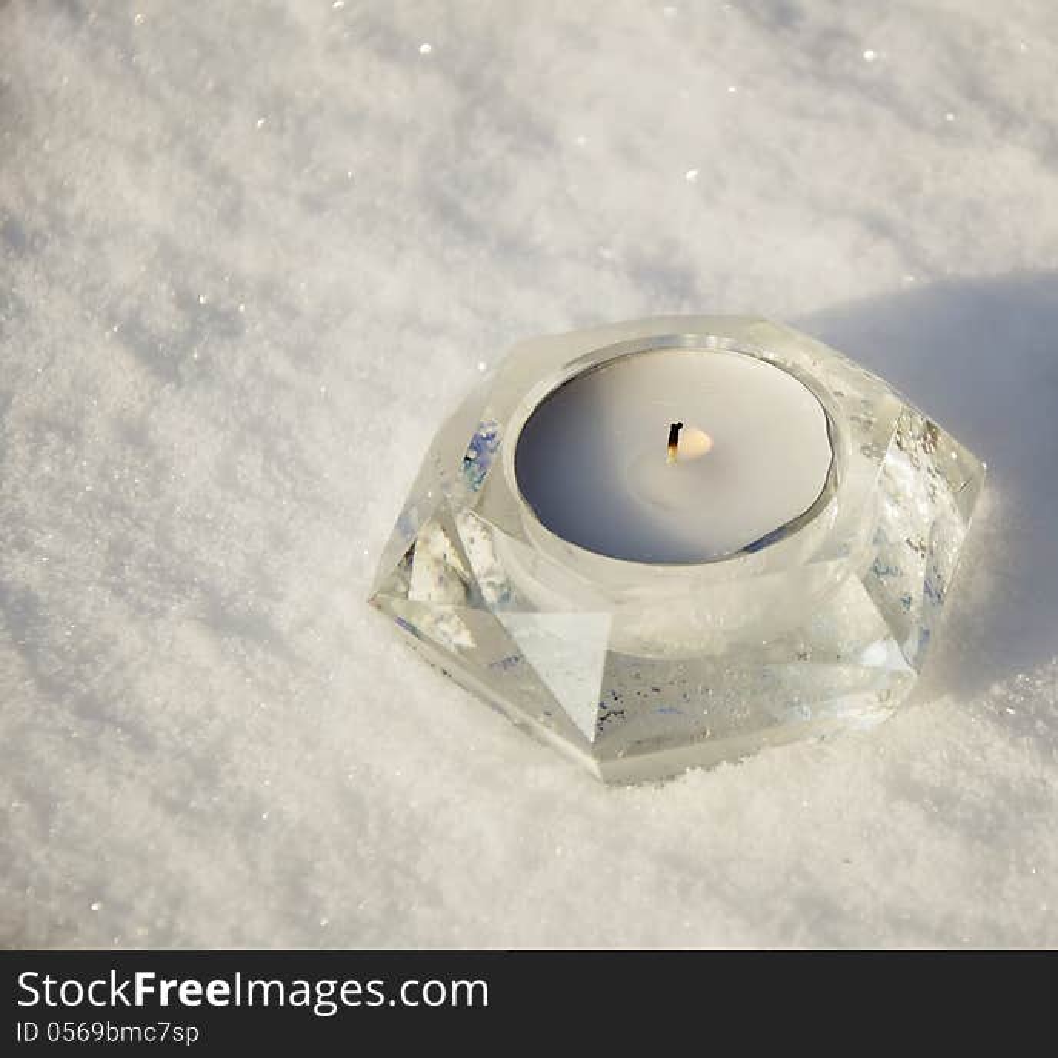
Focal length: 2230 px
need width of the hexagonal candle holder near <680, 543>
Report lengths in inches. Looks like 2.8 inches.
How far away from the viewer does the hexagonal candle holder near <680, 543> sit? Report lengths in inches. That's 10.3 inches.
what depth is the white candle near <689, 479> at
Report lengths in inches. Looks like 10.5 inches.
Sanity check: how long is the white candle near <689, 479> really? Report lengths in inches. around 1.5 inches
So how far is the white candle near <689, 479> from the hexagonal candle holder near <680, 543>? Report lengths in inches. About 0.4 inches apart.
